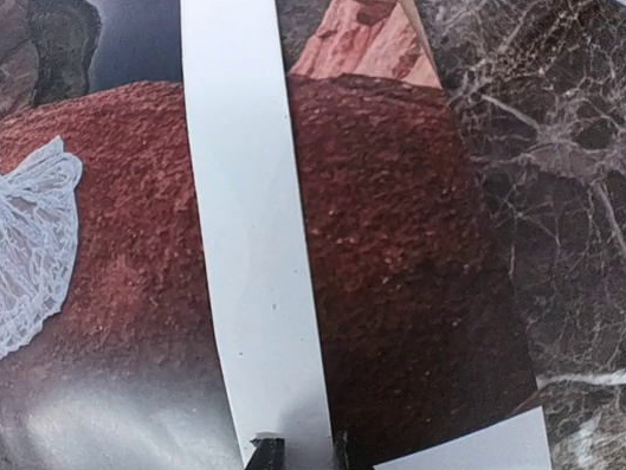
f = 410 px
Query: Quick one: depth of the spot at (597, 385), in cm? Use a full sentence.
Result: The spot at (597, 385) is at a depth of 9 centimetres.
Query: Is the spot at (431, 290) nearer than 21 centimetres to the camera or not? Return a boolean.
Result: True
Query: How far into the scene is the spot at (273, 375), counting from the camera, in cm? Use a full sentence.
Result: The distance between the lens and the spot at (273, 375) is 10 centimetres.
